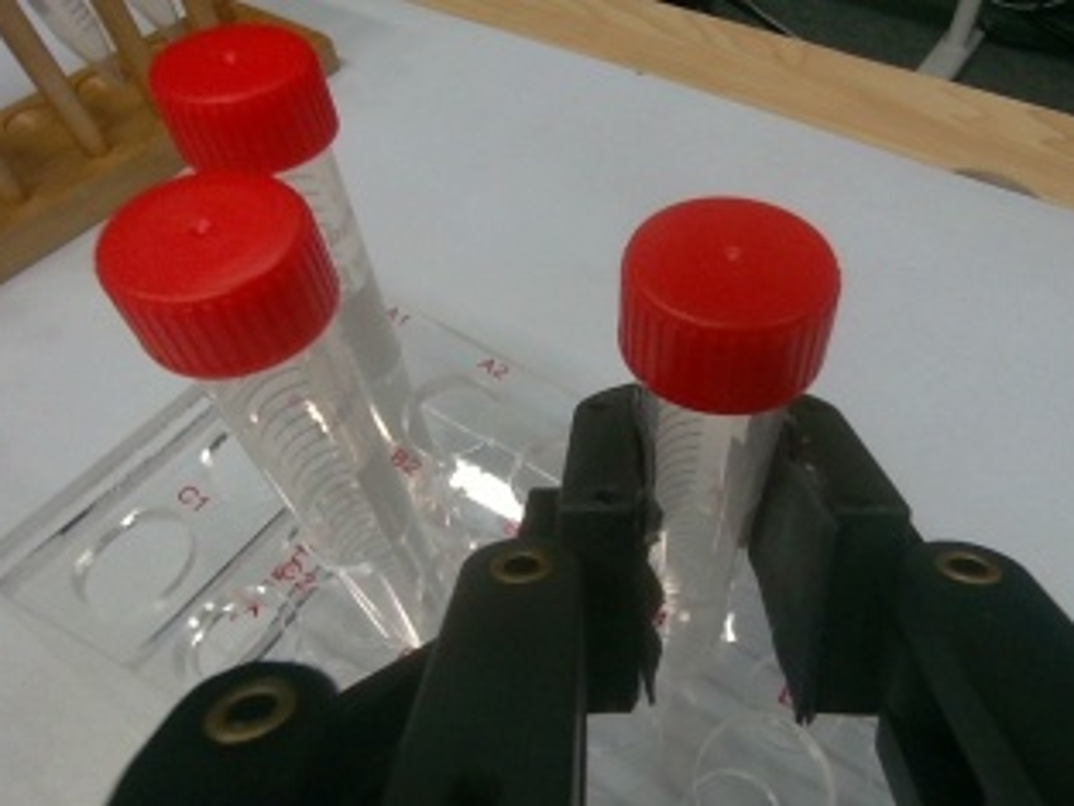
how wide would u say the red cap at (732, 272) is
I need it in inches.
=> 0.6 in
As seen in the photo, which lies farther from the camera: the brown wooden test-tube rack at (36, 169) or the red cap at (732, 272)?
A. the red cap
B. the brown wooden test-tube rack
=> B.
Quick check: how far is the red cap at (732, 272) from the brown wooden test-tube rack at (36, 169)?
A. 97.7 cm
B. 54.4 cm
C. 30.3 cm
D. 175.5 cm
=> C.
